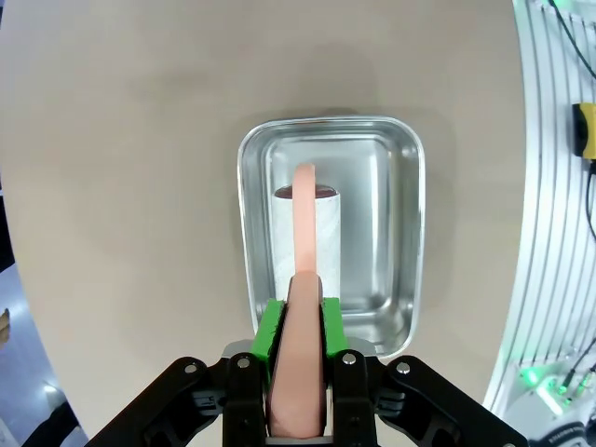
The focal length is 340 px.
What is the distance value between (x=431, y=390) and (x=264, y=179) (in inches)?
8.10

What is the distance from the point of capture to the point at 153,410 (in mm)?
81

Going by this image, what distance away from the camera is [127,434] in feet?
0.231

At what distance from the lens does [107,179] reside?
0.976 ft

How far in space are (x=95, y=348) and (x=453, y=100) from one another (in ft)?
1.565

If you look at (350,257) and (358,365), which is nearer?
(358,365)

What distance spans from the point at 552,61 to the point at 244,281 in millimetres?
514

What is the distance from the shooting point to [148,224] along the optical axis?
1.001 ft

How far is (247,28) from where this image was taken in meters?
0.253

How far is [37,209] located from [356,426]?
406 mm

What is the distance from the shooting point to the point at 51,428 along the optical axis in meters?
1.434

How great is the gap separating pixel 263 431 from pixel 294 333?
0.050 m

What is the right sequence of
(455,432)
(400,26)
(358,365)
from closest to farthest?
(455,432) < (358,365) < (400,26)

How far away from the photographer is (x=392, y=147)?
0.260 metres

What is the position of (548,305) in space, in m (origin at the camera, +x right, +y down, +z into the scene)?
(0.413, 0.127, 0.437)

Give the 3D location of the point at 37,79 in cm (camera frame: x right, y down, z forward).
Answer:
(-29.5, -17.0, 27.7)

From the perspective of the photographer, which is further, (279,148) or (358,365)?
(279,148)

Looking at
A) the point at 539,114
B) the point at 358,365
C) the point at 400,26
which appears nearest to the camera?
the point at 358,365

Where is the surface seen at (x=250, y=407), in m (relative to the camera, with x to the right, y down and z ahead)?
(-0.013, 0.049, 0.084)

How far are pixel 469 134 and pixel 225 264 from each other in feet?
0.812

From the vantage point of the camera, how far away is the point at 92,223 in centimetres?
31.1

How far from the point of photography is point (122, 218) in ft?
1.005

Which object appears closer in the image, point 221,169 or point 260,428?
point 260,428
